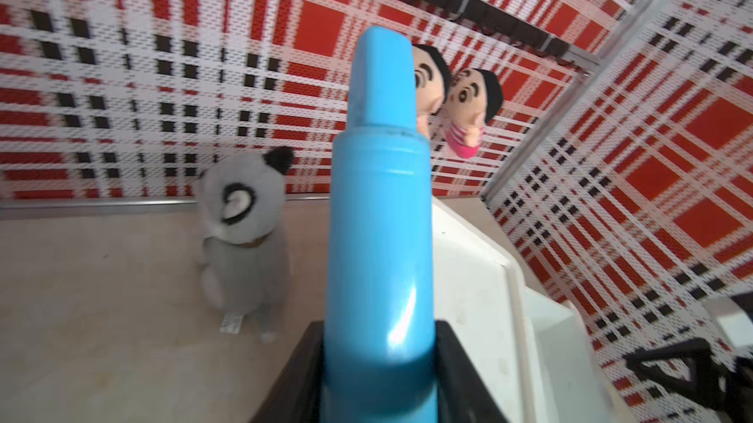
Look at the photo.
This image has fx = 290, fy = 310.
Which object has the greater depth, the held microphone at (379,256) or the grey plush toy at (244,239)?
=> grey plush toy
